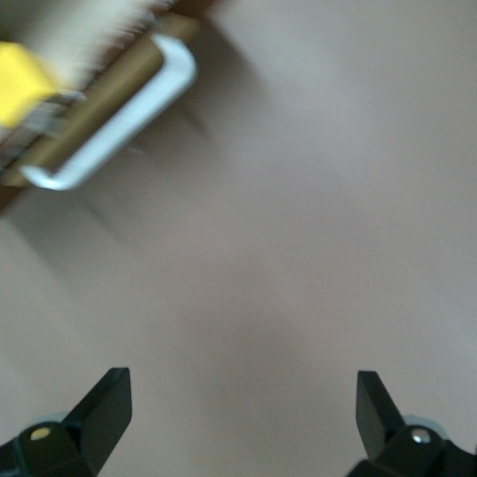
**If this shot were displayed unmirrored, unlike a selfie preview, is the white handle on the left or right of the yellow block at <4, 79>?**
Right.

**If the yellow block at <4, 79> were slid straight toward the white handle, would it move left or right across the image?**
Right.

